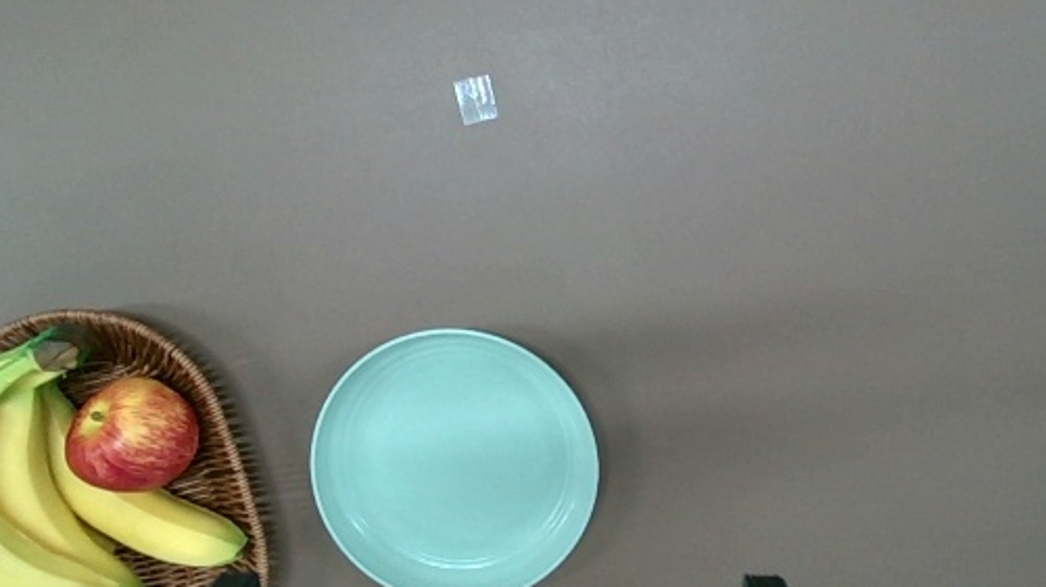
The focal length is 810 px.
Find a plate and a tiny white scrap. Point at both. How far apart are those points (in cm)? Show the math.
Plate: pixel (456, 466), depth ≈ 57.7 cm
Tiny white scrap: pixel (477, 101), depth ≈ 54.7 cm
Difference in the image plane ≈ 25.4 cm
Depth difference = 57.7 − 54.7 = 3.0 cm
Total distance = √(difference in the image plane² + depth difference²) = √(25.4² + 3.0²) = 25.6 cm
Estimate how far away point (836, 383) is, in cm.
56.5
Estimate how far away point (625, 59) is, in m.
0.54
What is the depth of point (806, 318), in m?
0.56
